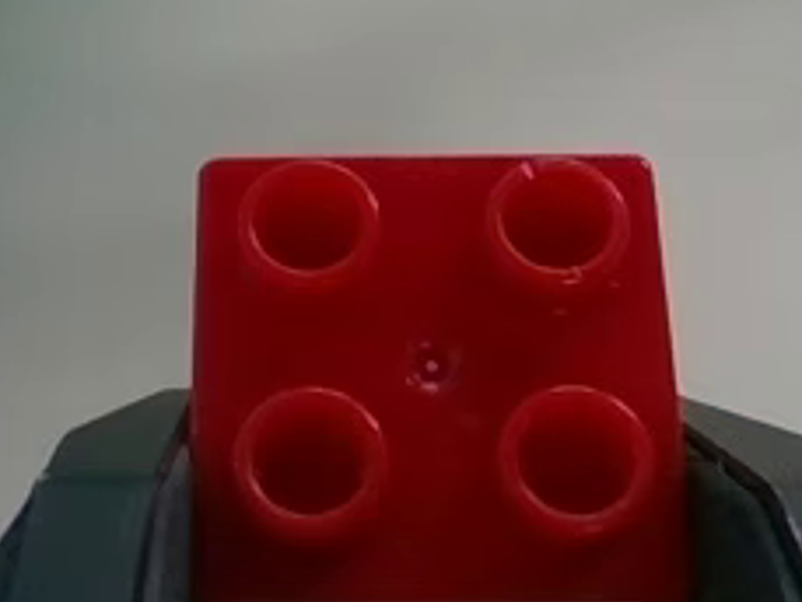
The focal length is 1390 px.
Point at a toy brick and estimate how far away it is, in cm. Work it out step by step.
Location: (436, 390)
Endpoints: (194, 385), (677, 385)
Apparent span = 677 - 194 = 483 px
Actual span ~ 3.2 cm
Depth = focal length * actual span / apparent span = 1390 * 3.2 / 483 = 9.2 cm
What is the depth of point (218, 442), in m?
0.090
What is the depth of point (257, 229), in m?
0.095
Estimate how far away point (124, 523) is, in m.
0.077
